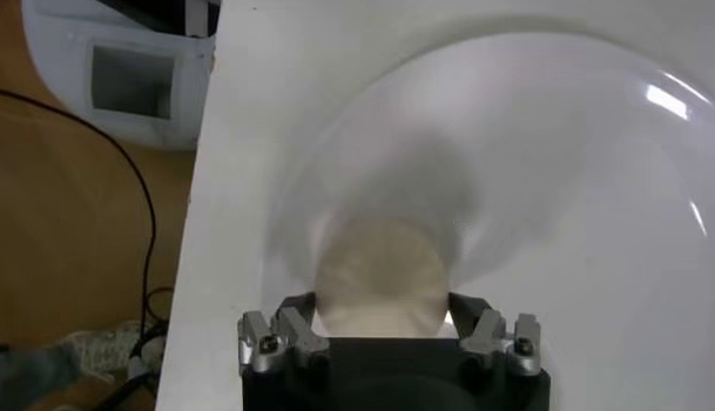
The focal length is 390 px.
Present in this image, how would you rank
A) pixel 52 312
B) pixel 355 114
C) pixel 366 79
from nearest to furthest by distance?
pixel 355 114 < pixel 366 79 < pixel 52 312

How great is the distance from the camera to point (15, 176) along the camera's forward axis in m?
1.02

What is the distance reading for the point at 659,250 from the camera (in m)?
0.23

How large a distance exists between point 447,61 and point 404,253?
0.377 ft

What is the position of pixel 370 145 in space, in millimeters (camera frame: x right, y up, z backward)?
(8, 36, -230)

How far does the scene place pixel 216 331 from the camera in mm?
253

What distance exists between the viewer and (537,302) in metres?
0.24

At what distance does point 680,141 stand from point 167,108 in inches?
33.23

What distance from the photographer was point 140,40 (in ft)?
2.52

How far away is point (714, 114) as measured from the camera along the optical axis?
21.3cm

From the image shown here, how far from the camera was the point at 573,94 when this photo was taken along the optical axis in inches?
8.86

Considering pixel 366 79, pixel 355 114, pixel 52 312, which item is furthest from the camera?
pixel 52 312

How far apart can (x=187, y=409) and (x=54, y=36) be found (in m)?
0.88

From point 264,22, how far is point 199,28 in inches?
24.04

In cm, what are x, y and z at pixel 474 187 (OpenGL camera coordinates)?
(7.4, 1.1, -23.9)

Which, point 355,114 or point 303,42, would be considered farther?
point 303,42

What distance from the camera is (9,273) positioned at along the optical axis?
1026 millimetres

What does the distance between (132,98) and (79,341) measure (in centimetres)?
63.2

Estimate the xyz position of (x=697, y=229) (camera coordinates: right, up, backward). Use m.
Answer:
(0.210, -0.015, -0.230)

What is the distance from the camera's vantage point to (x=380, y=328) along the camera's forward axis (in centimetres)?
22.1

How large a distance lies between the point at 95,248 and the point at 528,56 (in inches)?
44.71

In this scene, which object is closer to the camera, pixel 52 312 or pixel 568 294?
pixel 568 294

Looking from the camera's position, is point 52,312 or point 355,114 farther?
point 52,312
